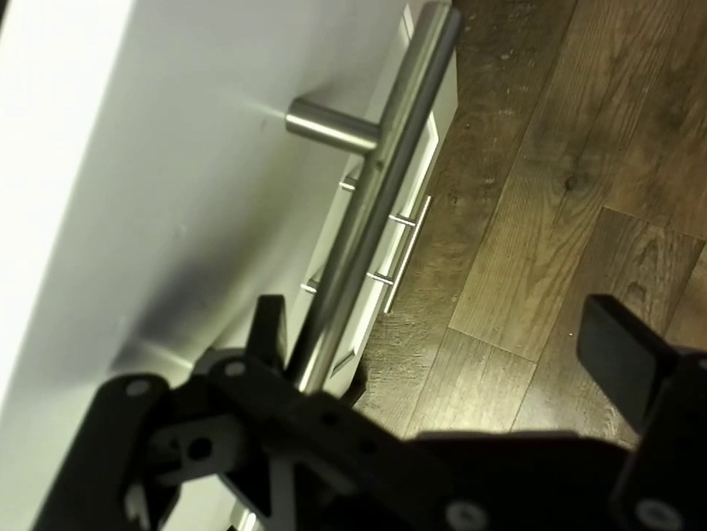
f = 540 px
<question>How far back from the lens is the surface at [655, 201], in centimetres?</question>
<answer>The depth is 83.0 cm.</answer>
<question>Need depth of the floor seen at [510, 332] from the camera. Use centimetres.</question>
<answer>88.4 cm.</answer>
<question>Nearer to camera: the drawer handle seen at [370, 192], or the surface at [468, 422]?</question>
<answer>Closer: the drawer handle seen at [370, 192]</answer>
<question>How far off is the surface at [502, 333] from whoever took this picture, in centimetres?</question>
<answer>Looks like 88.7 cm.</answer>
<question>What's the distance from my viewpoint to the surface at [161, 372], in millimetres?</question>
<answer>About 140 mm from the camera.</answer>
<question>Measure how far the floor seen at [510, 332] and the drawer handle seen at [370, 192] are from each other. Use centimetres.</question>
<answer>79.6 cm or so.</answer>
